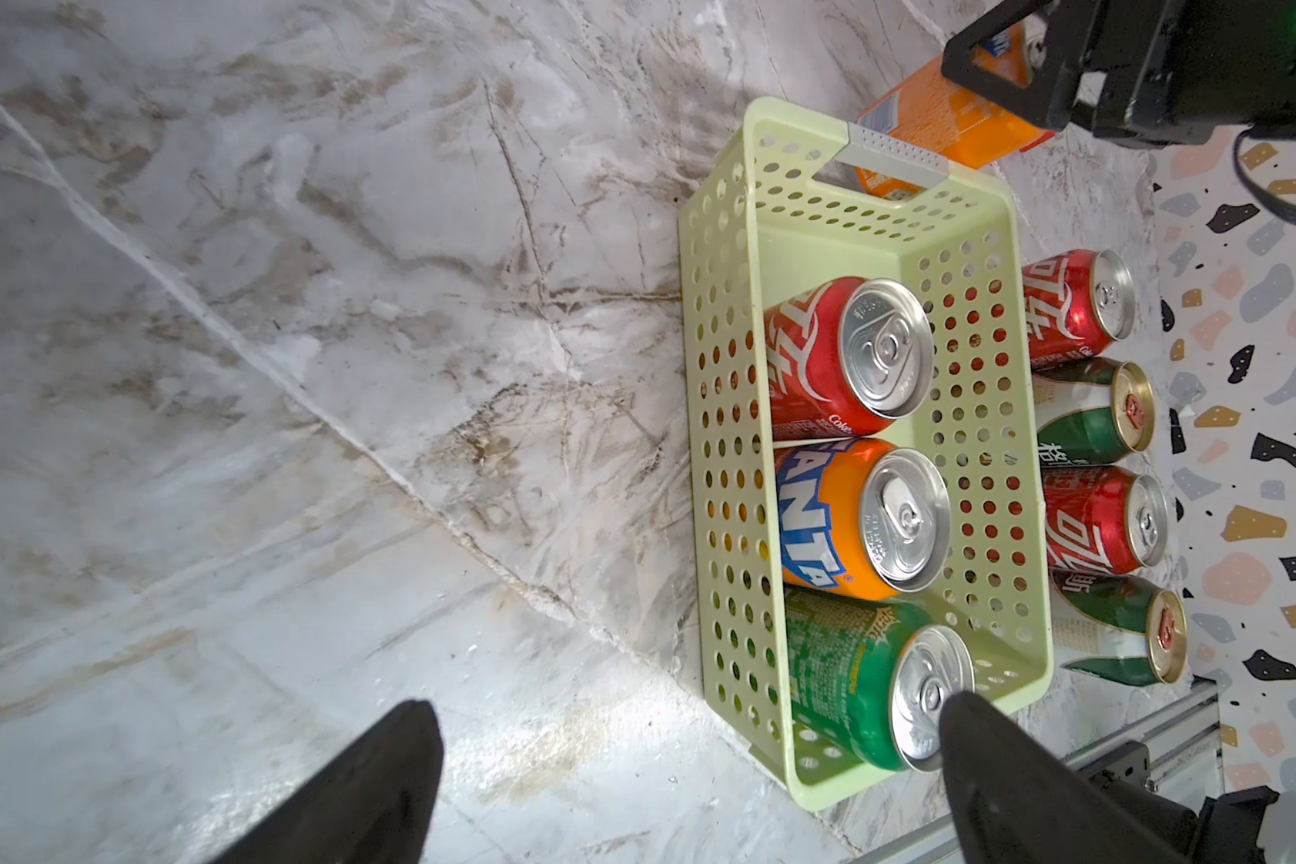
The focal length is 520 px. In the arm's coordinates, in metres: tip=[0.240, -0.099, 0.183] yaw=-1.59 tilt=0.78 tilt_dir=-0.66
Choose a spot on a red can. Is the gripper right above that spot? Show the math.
Red can: pixel (1079, 286)
Going straight down, the gripper lands at: (503, 588)
Offset right in the image ≈ 0.305 m
Offset up in the image ≈ 0.158 m
Image right, in the arm's axes = (cos(yaw), sin(yaw)) = (cos(-1.59), sin(-1.59)) = (-0.019, -1.000)
Image up, in the arm's axes = (-sin(yaw), cos(yaw)) = (1.000, -0.019)
Move = offset right · image right + offset up · image up = 0.305 · (-0.019, -1.000) + 0.158 · (1.000, -0.019) = (0.152, -0.308) m
New position = tip + move = (0.240, -0.099) + (0.152, -0.308) = (0.392, -0.407) m
Length of the move = √(0.152² + (-0.308)²) = 0.343 m
Lined up (within 0.02 m)? 0.343 ≥ 0.02, so no
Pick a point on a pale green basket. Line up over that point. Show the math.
Pale green basket: pixel (776, 231)
Going straight down, the gripper lands at: (503, 588)
Offset right in the image ≈ 0.156 m
Offset up in the image ≈ 0.198 m
Image right, in the arm's axes = (cos(yaw), sin(yaw)) = (cos(-1.59), sin(-1.59)) = (-0.019, -1.000)
Image up, in the arm's axes = (-sin(yaw), cos(yaw)) = (1.000, -0.019)
Move = offset right · image right + offset up · image up = 0.156 · (-0.019, -1.000) + 0.198 · (1.000, -0.019) = (0.195, -0.160) m
New position = tip + move = (0.240, -0.099) + (0.195, -0.160) = (0.435, -0.259) m
Length of the move = √(0.195² + (-0.160)²) = 0.252 m
Lined up already (within 0.02 m)? 0.252 ≥ 0.02, so no
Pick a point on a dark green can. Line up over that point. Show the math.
Dark green can: pixel (879, 664)
Going straight down, the gripper lands at: (503, 588)
Offset right in the image ≈ 0.123 m
Offset up in the image ≈ -0.024 m
Image right, in the arm's axes = (cos(yaw), sin(yaw)) = (cos(-1.59), sin(-1.59)) = (-0.019, -1.000)
Image up, in the arm's axes = (-sin(yaw), cos(yaw)) = (1.000, -0.019)
Move = offset right · image right + offset up · image up = 0.123 · (-0.019, -1.000) + (-0.024) · (1.000, -0.019) = (-0.026, -0.123) m
New position = tip + move = (0.240, -0.099) + (-0.026, -0.123) = (0.214, -0.222) m
Length of the move = √((-0.026)² + (-0.123)²) = 0.126 m
Lined up already (within 0.02 m)? 0.126 ≥ 0.02, so no
